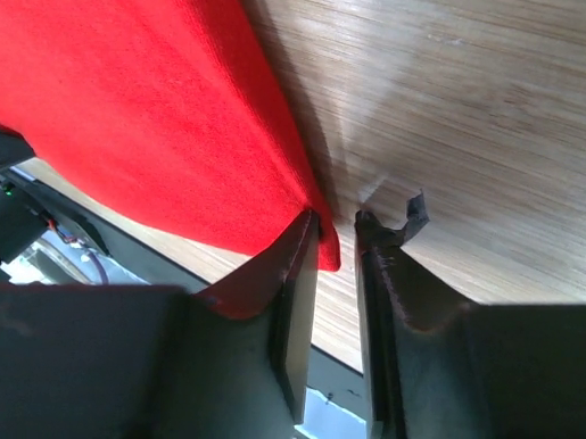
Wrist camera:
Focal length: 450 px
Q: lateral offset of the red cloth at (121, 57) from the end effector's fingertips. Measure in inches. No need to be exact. 3 in to the left
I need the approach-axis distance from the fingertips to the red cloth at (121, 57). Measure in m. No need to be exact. 0.03 m
